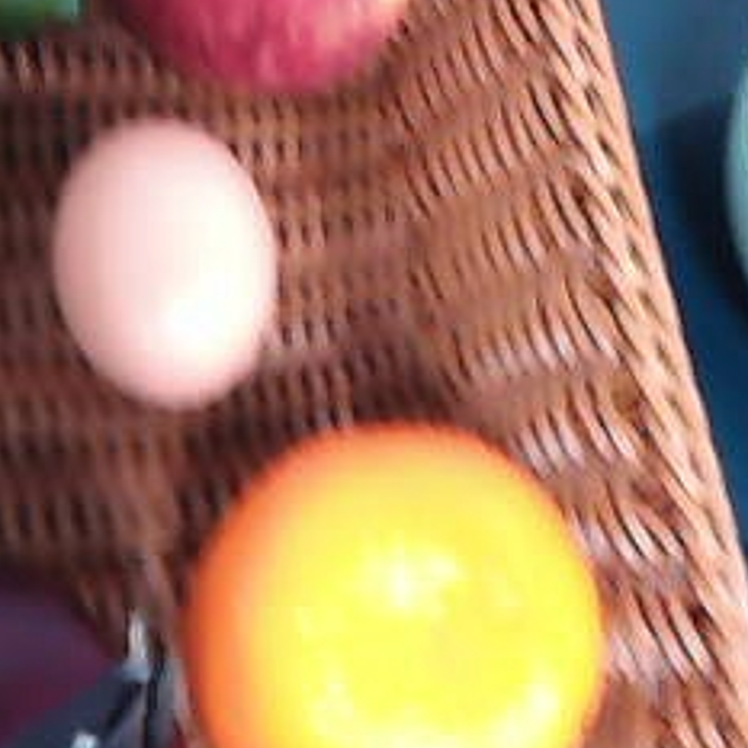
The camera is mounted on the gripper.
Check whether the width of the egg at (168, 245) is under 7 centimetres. Yes
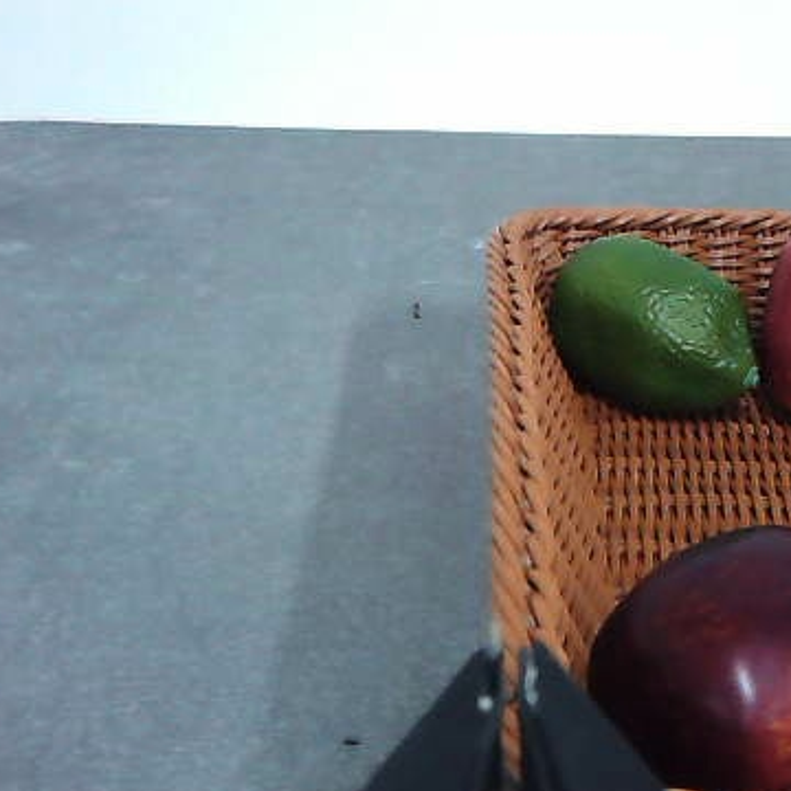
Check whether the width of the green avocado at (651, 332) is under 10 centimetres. Yes
